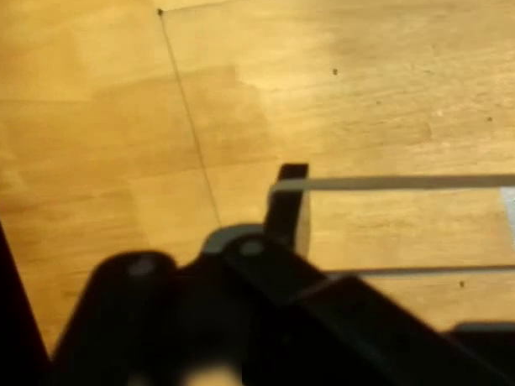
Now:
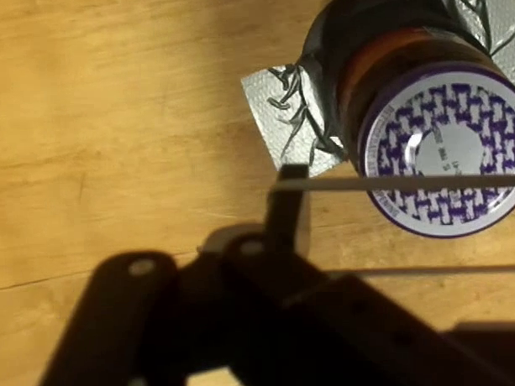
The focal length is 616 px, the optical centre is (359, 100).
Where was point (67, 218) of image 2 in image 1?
[386, 259]
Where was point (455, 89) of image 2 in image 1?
out of view
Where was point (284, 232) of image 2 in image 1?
on the gripper
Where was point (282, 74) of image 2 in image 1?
out of view
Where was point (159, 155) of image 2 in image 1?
[445, 227]
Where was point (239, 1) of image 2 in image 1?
[504, 142]
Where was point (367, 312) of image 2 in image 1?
on the gripper
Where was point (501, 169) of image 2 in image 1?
out of view
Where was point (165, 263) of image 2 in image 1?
on the gripper
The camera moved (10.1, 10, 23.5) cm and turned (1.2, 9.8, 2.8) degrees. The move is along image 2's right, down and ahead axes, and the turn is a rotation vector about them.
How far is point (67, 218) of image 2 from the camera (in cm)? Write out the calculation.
In image 1: (386, 259)
Lens distortion: small
Corrected for the turn = (386, 259) rotated by (-1.2, -9.8, -2.8) degrees = (288, 275)
Disparity in x = 288 - 67 = 221 px
Pixels from centre = 288 - 359 = -71 px
Depth = (focal length * move right - pixels from centre * move ahead) / disparity = (616 * 10.1 - (-71) * 23.5) / 221 = (6221.6 - (-1668.5)) / 221 = 7890.1 / 221 = 35.7 cm
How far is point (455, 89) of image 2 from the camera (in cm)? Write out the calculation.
In image 1: out of view, so can't triangulate
Depth ~ 21.3 cm
